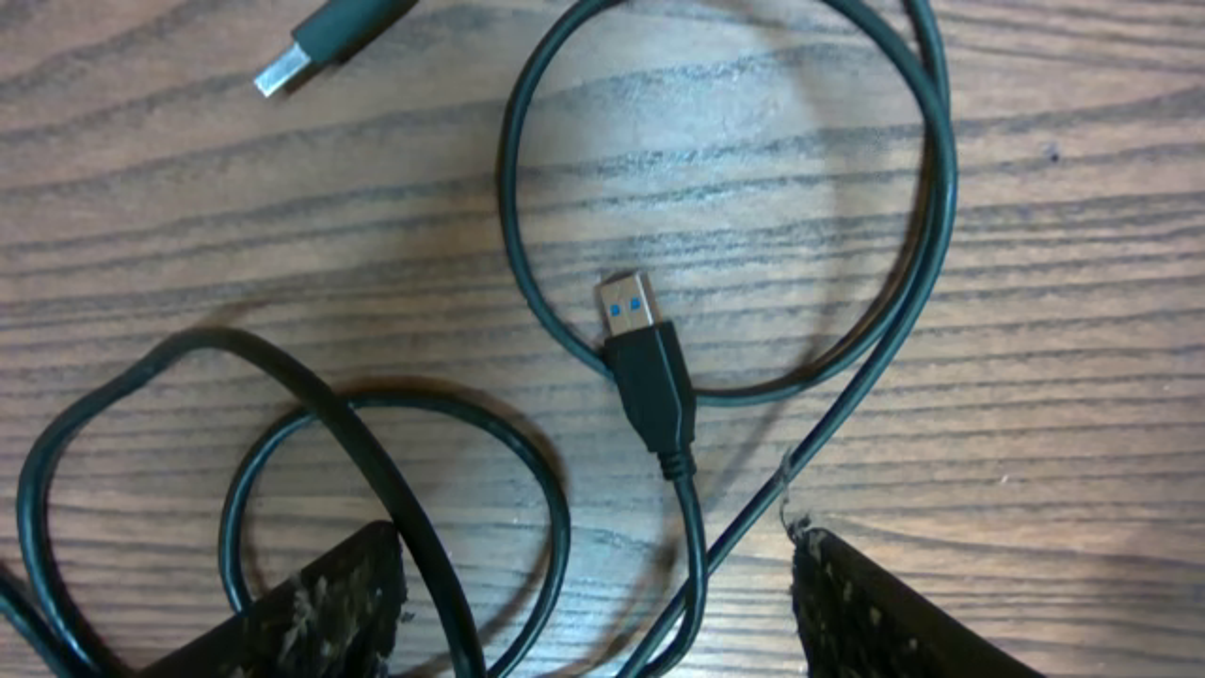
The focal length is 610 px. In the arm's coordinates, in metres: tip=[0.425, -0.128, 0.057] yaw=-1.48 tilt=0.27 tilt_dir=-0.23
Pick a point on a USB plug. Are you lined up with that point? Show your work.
USB plug: at (642, 349)
Spot straight below the gripper: (579, 425)
Offset right in the picture ≈ 0.014 m
Offset up in the picture ≈ 0.023 m
Picture right, in the arm's axes = (cos(yaw), sin(yaw)) = (cos(-1.48), sin(-1.48)) = (0.091, -0.996)
Picture up, in the arm's axes = (-sin(yaw), cos(yaw)) = (0.996, 0.091)
Move = offset right × picture right + offset up × picture up = 0.014 × (0.091, -0.996) + 0.023 × (0.996, 0.091) = (0.024, -0.012) m
New position = tip + move = (0.425, -0.128) + (0.024, -0.012) = (0.449, -0.140) m
Length of the move = √(0.024² + (-0.012)²) = 0.027 m
Lined up (within 0.02 m)? 0.027 ≥ 0.02, so no
